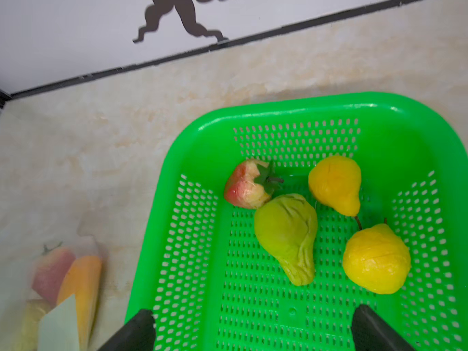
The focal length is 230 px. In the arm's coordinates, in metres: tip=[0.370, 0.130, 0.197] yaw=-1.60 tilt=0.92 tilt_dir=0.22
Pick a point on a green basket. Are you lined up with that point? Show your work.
Green basket: at (254, 339)
Going straight down, the gripper lands at: (299, 303)
Gap right in the picture ≈ -0.051 m
Gap up in the picture ≈ -0.035 m
Picture right, in the arm's axes = (cos(yaw), sin(yaw)) = (cos(-1.60), sin(-1.60)) = (-0.029, -1.000)
Picture up, in the arm's axes = (-sin(yaw), cos(yaw)) = (1.000, -0.029)
Move = gap right × picture right + gap up × picture up = -0.051 × (-0.029, -1.000) + (-0.035) × (1.000, -0.029) = (-0.034, 0.052) m
Goal = tip + move = (0.370, 0.130) + (-0.034, 0.052) = (0.336, 0.182) m
Distance to move = √((-0.034)² + 0.052²) = 0.062 m
Lined up (within 0.02 m)? 0.062 ≥ 0.02, so no
